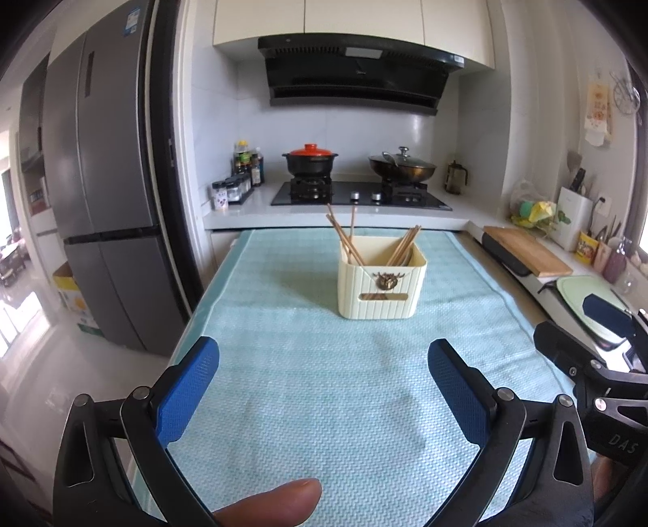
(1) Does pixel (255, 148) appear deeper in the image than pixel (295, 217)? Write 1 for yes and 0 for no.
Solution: 1
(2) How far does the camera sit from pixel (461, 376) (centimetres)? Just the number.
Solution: 7.7
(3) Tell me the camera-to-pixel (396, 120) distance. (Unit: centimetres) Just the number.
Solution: 117.2
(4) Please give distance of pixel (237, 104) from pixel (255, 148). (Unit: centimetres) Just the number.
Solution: 28.5
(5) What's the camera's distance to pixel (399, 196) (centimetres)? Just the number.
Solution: 104.4
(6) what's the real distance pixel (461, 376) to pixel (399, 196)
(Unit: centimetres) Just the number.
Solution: 107.2
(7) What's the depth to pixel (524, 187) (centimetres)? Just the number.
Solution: 80.7
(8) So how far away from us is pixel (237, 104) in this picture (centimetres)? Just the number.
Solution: 109.5
